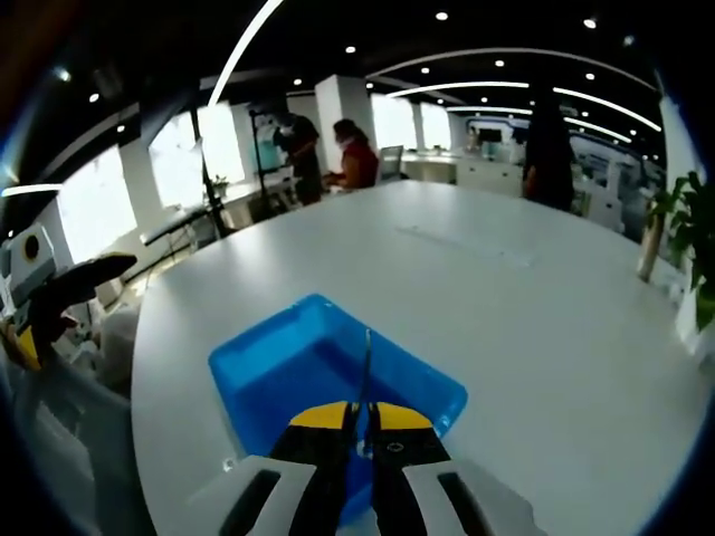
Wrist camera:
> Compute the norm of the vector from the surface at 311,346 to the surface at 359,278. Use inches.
5.7 inches
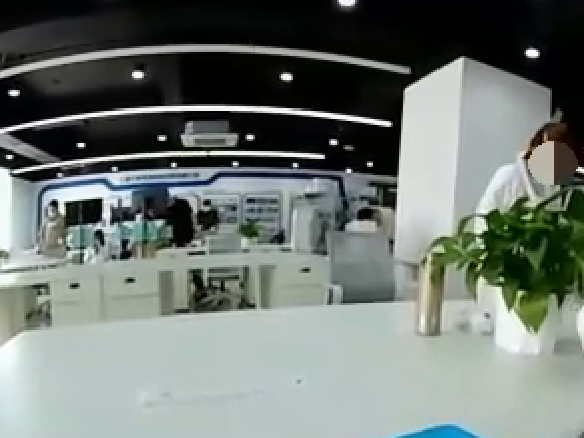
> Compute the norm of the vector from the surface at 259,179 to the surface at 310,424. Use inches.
192.3 inches
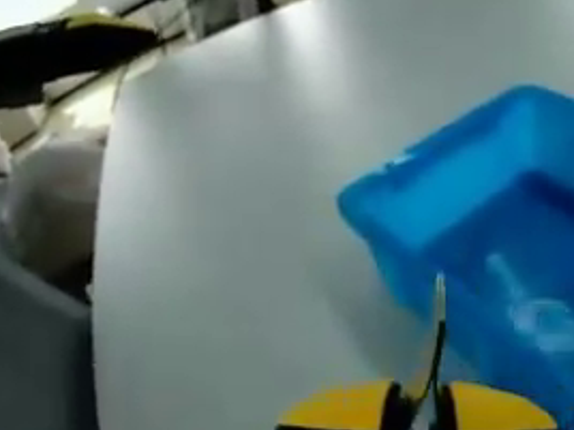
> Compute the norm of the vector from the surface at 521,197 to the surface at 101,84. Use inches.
159.7 inches
